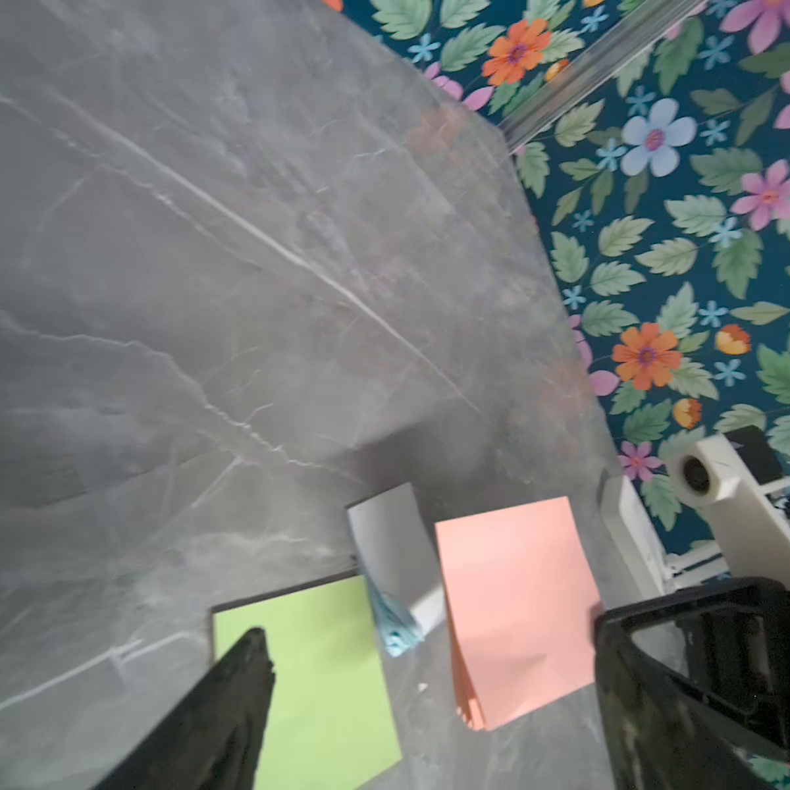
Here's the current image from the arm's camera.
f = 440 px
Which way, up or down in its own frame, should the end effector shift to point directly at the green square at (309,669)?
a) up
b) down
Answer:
b
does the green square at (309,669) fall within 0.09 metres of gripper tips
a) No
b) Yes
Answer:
a
